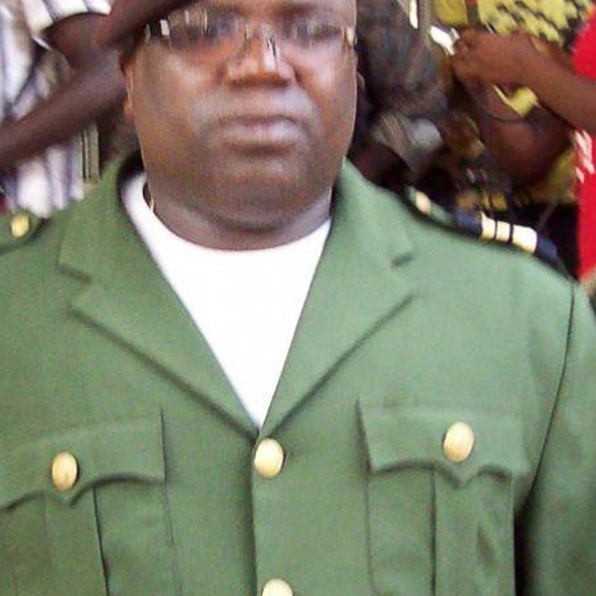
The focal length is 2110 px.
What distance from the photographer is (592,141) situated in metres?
3.41

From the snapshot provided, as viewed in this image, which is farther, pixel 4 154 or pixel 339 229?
pixel 4 154

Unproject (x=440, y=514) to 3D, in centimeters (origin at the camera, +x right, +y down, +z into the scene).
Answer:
(11, 17, 169)

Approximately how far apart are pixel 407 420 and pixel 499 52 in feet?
6.10

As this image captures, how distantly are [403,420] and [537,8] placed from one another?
8.61ft

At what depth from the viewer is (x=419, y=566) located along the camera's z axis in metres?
1.69

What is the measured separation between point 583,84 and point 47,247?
164cm

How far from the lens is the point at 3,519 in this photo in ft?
5.54

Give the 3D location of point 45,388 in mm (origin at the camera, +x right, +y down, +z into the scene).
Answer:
(-204, 73, 1696)

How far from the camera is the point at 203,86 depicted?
5.61 feet

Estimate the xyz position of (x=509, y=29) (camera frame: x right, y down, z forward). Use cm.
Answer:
(41, -52, 414)

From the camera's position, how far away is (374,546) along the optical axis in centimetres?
168

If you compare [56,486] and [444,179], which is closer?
[56,486]

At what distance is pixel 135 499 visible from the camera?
167cm

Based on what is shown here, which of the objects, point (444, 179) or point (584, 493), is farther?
point (444, 179)

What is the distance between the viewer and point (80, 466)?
1.66 m

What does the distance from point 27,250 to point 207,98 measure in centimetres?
21

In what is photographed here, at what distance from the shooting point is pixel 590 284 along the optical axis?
2.17 metres

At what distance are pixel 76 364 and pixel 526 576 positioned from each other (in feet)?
1.41

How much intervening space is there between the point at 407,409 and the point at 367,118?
214 cm

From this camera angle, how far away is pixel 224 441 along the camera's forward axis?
5.48 ft
